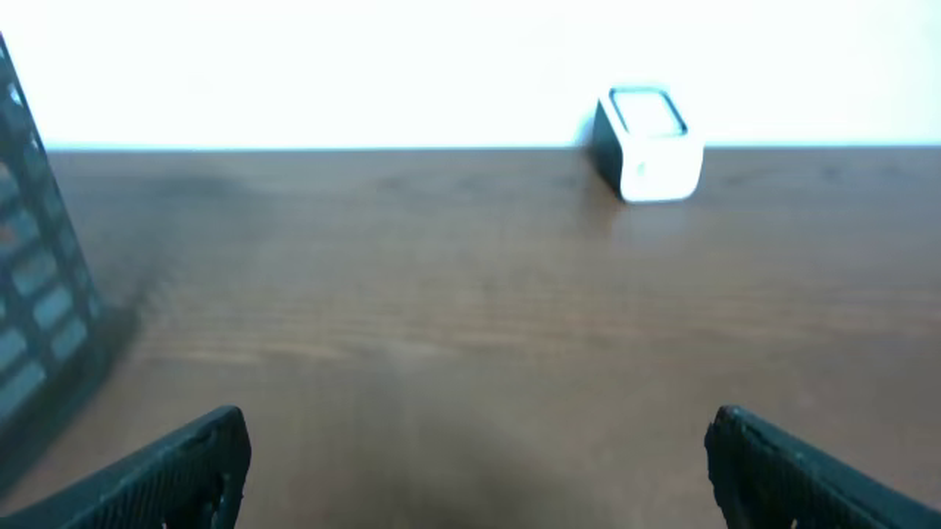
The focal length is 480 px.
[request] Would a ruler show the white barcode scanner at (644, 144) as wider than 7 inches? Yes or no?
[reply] no
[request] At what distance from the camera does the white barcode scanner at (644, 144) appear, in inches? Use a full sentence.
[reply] Along the camera's viewing axis, the white barcode scanner at (644, 144) is 18.6 inches out.
